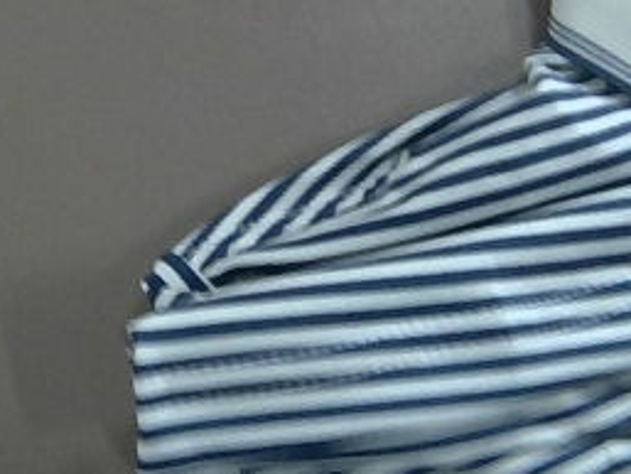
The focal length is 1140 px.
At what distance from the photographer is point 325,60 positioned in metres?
0.280

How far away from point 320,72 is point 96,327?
0.082 meters

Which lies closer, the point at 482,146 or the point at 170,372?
the point at 170,372

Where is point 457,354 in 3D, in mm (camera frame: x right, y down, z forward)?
(28, 24, 241)

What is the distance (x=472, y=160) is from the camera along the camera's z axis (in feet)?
0.868

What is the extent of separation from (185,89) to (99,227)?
4.0 cm

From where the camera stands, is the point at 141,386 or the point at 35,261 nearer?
the point at 141,386

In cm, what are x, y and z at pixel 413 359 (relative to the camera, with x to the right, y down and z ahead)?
(1.9, 2.5, 23.9)

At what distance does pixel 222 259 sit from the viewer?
25.1cm

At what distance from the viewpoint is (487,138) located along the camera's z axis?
266mm

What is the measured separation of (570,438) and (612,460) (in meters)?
0.010

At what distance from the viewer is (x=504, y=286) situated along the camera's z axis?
24.6cm

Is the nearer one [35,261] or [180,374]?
[180,374]

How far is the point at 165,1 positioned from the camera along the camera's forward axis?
278 millimetres

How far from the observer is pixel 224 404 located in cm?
23.1

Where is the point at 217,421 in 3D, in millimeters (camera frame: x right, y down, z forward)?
(-20, 37, 231)

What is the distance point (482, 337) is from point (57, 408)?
9.2cm

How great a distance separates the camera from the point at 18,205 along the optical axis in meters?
0.260

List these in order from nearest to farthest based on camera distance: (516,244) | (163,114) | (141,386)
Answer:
1. (141,386)
2. (516,244)
3. (163,114)

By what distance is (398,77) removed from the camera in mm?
282

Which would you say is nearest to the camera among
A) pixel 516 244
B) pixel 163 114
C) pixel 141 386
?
pixel 141 386

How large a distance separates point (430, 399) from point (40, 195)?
99mm

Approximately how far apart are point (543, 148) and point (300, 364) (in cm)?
7.8
